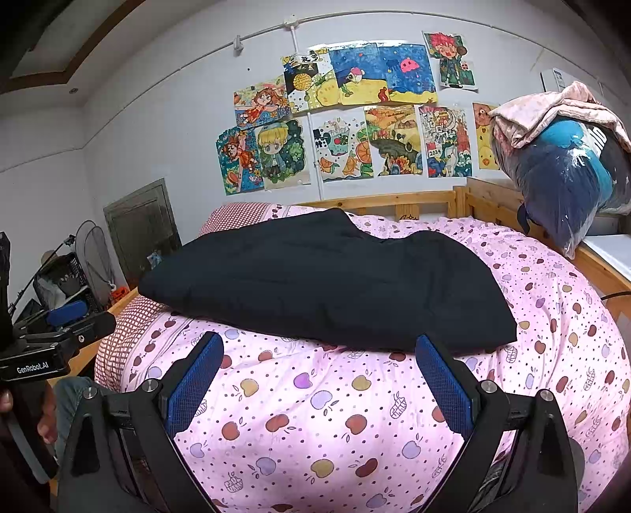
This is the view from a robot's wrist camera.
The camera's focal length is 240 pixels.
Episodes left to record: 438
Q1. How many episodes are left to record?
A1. There are 438 episodes left to record.

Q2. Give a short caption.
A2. A black robotic gripper faces a bed with a long black pillow, below a wall of colorful drawings.

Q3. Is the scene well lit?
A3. Yes, the room is bright enough to see clearly, though the edges of the view are darker.

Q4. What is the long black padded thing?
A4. A pillow or bolster

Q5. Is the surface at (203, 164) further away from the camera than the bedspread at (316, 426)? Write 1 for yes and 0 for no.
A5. 1

